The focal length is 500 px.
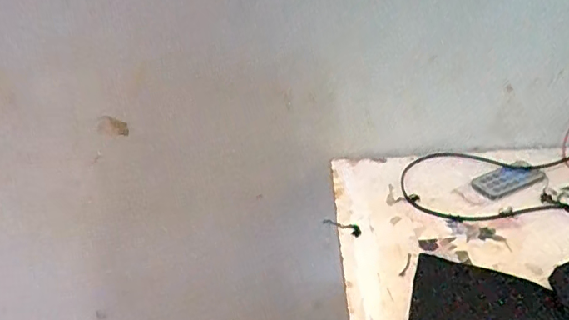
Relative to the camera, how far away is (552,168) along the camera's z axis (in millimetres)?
580

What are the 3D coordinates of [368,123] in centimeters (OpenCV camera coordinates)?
(10.4, -4.4, 61.4)

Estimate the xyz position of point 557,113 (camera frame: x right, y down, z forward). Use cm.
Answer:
(32.7, -5.5, 59.8)

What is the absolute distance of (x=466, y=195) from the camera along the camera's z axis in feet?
1.856

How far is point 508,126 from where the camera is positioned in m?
0.615

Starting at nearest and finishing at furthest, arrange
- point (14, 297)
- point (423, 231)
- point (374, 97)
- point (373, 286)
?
point (373, 286) < point (423, 231) < point (374, 97) < point (14, 297)

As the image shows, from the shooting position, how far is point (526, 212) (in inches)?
21.03

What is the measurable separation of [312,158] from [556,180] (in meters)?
0.287

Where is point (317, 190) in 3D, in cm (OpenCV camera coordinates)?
(4.6, 4.2, 69.8)

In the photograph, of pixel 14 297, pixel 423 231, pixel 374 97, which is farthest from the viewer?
pixel 14 297

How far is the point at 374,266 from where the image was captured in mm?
499

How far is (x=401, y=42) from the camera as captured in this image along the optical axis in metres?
0.548

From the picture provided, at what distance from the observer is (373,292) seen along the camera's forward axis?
1.540 ft

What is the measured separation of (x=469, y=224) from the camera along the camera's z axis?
52.8 cm

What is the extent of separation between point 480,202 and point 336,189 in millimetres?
161

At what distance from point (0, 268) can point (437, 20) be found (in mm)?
724

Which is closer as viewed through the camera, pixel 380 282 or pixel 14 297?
pixel 380 282

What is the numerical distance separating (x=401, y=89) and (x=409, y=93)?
0.013m

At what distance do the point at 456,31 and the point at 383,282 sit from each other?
289 millimetres

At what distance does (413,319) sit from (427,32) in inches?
12.04

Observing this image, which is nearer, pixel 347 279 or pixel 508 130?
pixel 347 279

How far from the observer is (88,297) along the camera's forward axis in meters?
0.831

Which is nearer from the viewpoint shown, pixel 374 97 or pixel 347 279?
pixel 347 279
